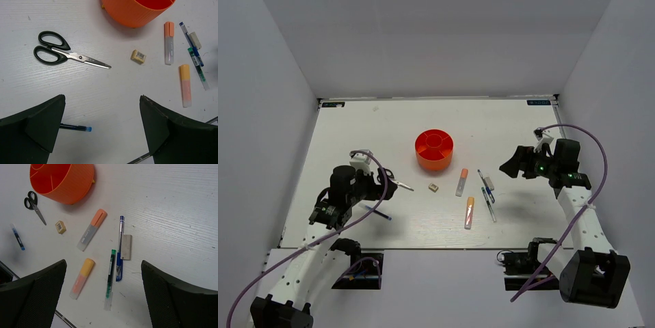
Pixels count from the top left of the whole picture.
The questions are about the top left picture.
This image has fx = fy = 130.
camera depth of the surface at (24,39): 24.8 cm
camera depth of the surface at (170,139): 7.7 cm
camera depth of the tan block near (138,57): 31.8 cm
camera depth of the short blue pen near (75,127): 26.5 cm
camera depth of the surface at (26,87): 24.3 cm
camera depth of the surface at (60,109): 13.5 cm
